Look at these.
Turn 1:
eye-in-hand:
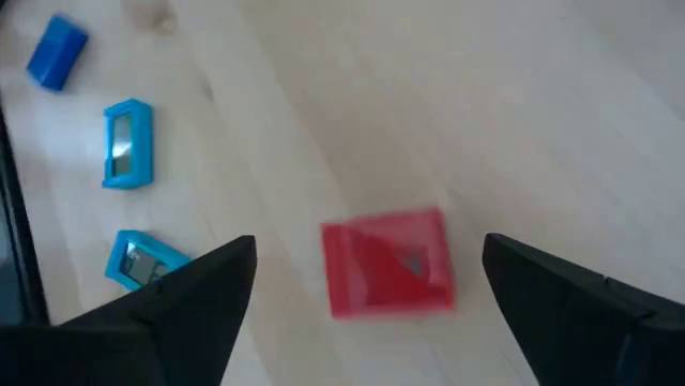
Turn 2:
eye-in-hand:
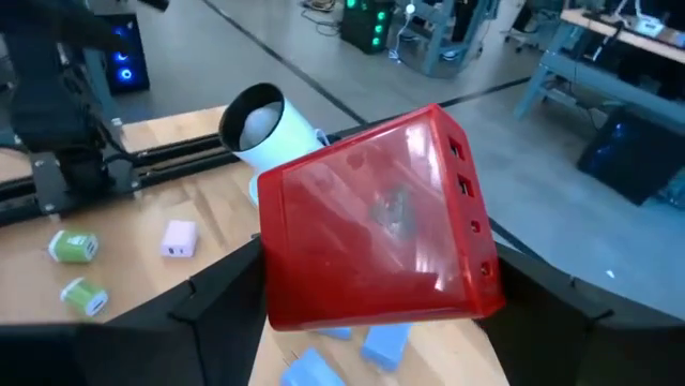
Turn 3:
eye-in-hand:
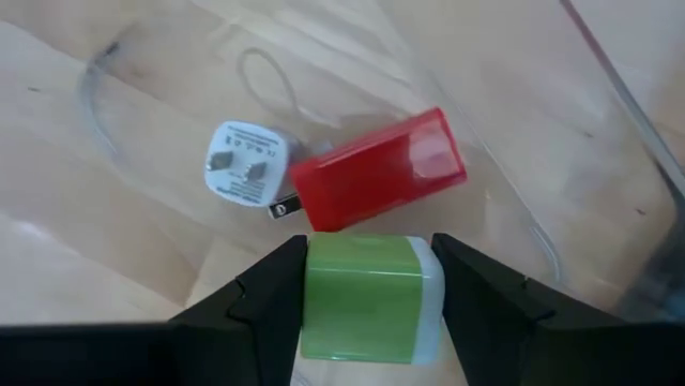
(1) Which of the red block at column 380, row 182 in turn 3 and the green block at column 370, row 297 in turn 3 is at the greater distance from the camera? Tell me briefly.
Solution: Farther: the red block
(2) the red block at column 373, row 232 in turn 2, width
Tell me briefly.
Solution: Probably around 5.7 centimetres.
